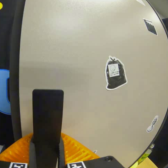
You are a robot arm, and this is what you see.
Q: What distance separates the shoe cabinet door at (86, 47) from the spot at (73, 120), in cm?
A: 11.7 cm
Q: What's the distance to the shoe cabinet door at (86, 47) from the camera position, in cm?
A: 14.7 cm
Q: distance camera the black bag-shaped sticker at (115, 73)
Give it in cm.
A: 16.4 cm
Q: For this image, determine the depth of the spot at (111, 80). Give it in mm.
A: 163 mm
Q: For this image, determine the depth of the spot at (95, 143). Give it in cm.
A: 17.3 cm
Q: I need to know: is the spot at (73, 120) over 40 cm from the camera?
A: no
